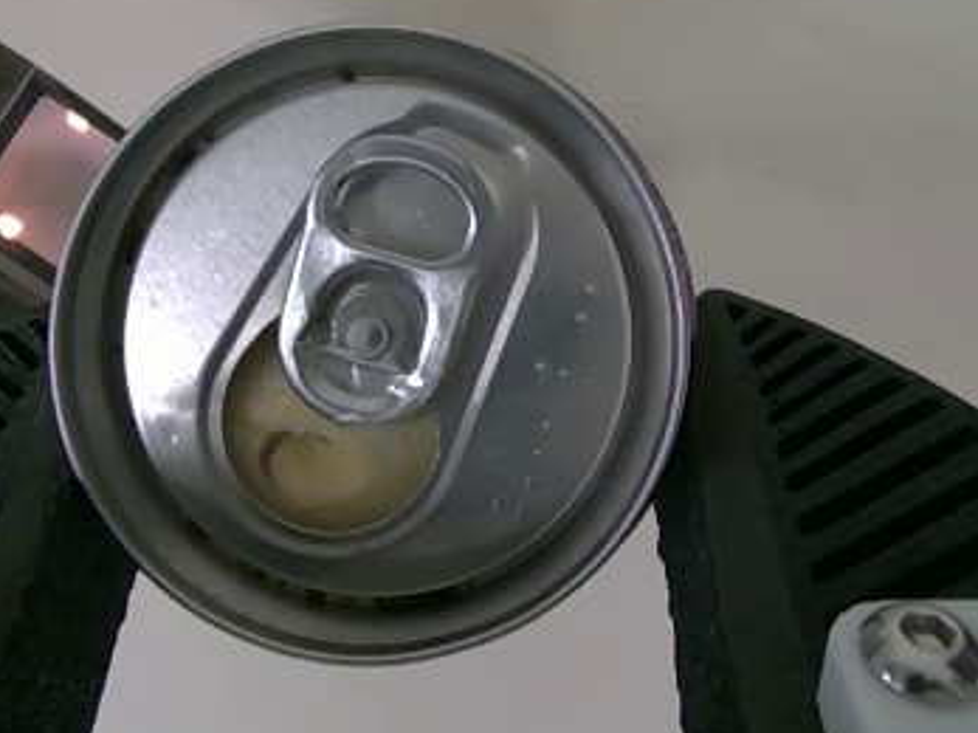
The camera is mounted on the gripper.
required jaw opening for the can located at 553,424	6 centimetres
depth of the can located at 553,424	10 centimetres
